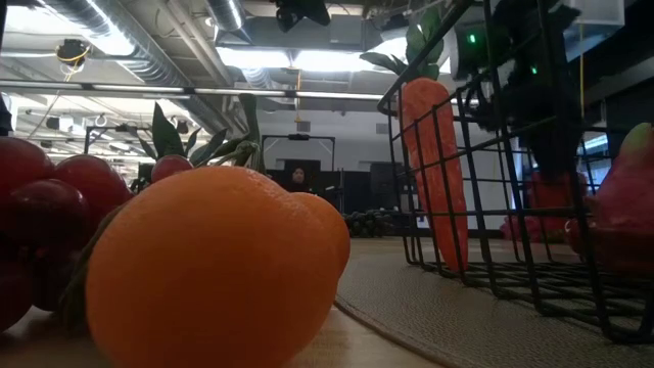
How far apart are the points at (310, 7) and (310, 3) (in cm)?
0.5
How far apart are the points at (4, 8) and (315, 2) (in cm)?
38.7
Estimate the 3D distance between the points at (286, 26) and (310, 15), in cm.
10.0
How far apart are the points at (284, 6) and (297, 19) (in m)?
0.082
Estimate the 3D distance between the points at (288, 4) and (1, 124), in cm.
38.9
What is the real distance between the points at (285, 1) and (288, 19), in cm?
8.3
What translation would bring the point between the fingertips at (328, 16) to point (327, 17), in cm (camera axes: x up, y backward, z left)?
-0.3, 0.4, 0.1
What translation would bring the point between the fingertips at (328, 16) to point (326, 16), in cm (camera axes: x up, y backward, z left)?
-0.2, 0.4, 0.3
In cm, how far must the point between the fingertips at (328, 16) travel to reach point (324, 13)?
0.8
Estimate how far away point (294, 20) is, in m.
0.554
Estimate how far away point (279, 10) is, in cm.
52.5
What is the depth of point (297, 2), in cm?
45.0
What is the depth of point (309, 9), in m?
0.456
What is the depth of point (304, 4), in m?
0.452
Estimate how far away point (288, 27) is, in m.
0.555
